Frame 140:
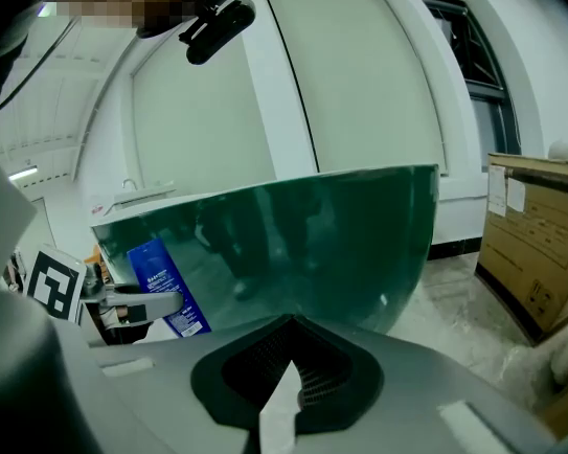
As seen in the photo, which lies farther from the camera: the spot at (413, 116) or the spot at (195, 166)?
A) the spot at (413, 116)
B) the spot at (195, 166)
B) the spot at (195, 166)
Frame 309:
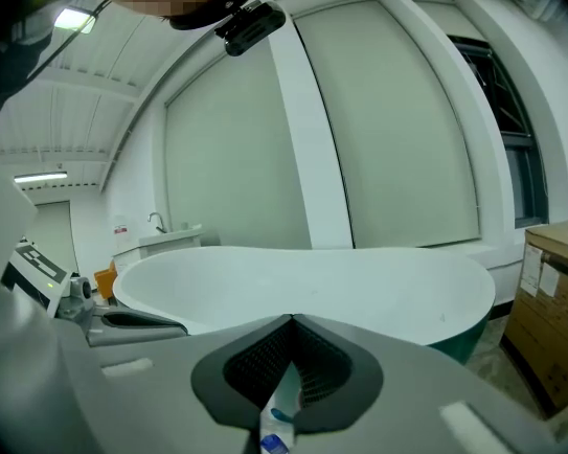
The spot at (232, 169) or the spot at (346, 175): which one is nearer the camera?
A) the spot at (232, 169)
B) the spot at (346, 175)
B) the spot at (346, 175)
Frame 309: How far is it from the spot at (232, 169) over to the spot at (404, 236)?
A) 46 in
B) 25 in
A) 46 in
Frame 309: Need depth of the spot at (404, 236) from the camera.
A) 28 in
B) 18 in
A) 28 in
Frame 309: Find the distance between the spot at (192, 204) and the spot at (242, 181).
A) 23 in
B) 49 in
A) 23 in
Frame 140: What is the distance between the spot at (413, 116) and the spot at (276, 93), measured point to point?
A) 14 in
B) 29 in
B) 29 in
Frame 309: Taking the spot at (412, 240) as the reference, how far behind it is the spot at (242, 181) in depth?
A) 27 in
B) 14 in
B) 14 in
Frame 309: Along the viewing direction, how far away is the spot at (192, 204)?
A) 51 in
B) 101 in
A) 51 in
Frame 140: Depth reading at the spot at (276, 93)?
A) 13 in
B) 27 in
B) 27 in
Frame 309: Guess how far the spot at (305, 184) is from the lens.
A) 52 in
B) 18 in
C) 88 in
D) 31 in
D) 31 in
